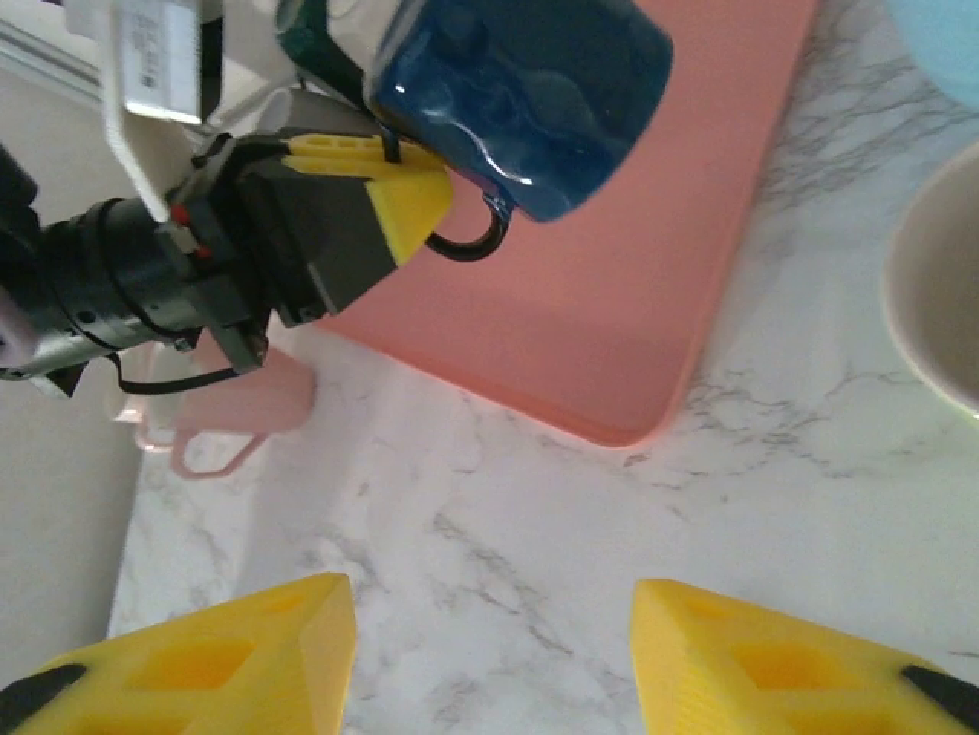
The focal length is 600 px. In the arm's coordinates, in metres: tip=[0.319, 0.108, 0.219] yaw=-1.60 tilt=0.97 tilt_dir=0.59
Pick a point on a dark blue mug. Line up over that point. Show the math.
Dark blue mug: pixel (536, 95)
Going straight down, the gripper lands at: (825, 579)
Offset right in the image ≈ -0.034 m
Offset up in the image ≈ 0.157 m
Image right, in the arm's axes = (cos(yaw), sin(yaw)) = (cos(-1.60), sin(-1.60)) = (-0.029, -1.000)
Image up, in the arm's axes = (-sin(yaw), cos(yaw)) = (1.000, -0.029)
Move = offset right × image right + offset up × image up = -0.034 × (-0.029, -1.000) + 0.157 × (1.000, -0.029) = (0.158, 0.029) m
New position = tip + move = (0.319, 0.108) + (0.158, 0.029) = (0.477, 0.137) m
Distance to move = √(0.158² + 0.029²) = 0.161 m
Lined up to begin with (within 0.02 m)? 0.161 ≥ 0.02, so no
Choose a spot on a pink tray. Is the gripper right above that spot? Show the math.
Pink tray: pixel (578, 328)
Going straight down, the gripper lands at: (825, 579)
Offset right in the image ≈ -0.108 m
Offset up in the image ≈ 0.134 m
Image right, in the arm's axes = (cos(yaw), sin(yaw)) = (cos(-1.60), sin(-1.60)) = (-0.029, -1.000)
Image up, in the arm's axes = (-sin(yaw), cos(yaw)) = (1.000, -0.029)
Move = offset right × image right + offset up × image up = -0.108 × (-0.029, -1.000) + 0.134 × (1.000, -0.029) = (0.137, 0.104) m
New position = tip + move = (0.319, 0.108) + (0.137, 0.104) = (0.456, 0.212) m
Distance to move = √(0.137² + 0.104²) = 0.172 m
Lined up (within 0.02 m)? 0.172 ≥ 0.02, so no
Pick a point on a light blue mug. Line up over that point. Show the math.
Light blue mug: pixel (939, 29)
Going straight down, the gripper lands at: (825, 579)
Offset right in the image ≈ 0.074 m
Offset up in the image ≈ 0.166 m
Image right, in the arm's axes = (cos(yaw), sin(yaw)) = (cos(-1.60), sin(-1.60)) = (-0.029, -1.000)
Image up, in the arm's axes = (-sin(yaw), cos(yaw)) = (1.000, -0.029)
Move = offset right × image right + offset up × image up = 0.074 × (-0.029, -1.000) + 0.166 × (1.000, -0.029) = (0.164, -0.079) m
New position = tip + move = (0.319, 0.108) + (0.164, -0.079) = (0.483, 0.029) m
Distance to move = √(0.164² + (-0.079)²) = 0.182 m
Lined up to begin with (within 0.02 m)? 0.182 ≥ 0.02, so no
